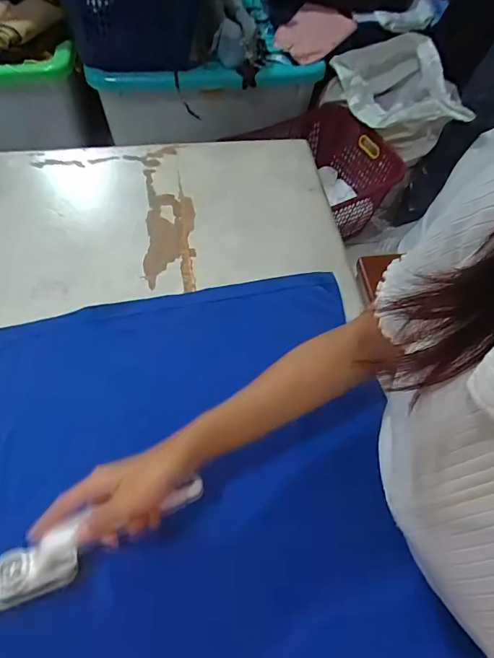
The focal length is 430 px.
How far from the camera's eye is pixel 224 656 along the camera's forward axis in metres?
0.39

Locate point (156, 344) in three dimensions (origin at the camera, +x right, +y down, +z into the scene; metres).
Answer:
(-0.113, 0.019, 0.539)

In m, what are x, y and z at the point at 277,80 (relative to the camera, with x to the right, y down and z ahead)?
(0.104, -0.843, 1.469)

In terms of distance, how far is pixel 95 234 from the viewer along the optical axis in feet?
1.93

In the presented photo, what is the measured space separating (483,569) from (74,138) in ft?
6.06

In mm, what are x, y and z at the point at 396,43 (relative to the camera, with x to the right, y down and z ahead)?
(520, -992, 1507)

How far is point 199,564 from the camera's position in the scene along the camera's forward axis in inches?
16.89

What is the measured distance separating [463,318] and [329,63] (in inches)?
62.74

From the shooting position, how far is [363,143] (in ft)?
5.32

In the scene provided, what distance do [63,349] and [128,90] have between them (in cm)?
115.7

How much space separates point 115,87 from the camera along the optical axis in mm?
1351

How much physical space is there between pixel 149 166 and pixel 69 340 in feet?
0.98

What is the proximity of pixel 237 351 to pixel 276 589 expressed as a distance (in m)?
0.27

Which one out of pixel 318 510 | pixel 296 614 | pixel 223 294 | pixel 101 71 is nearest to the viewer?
pixel 296 614

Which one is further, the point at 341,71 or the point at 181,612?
the point at 341,71

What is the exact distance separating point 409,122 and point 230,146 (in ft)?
3.53

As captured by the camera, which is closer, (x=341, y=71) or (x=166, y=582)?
(x=166, y=582)

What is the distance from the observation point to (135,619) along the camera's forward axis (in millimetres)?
394

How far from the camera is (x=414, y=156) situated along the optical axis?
5.050 feet

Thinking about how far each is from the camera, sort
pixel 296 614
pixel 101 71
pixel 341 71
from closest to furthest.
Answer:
pixel 296 614
pixel 101 71
pixel 341 71

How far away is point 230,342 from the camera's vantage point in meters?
0.56

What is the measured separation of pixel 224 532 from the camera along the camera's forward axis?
44.4 centimetres

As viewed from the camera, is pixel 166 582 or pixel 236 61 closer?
pixel 166 582
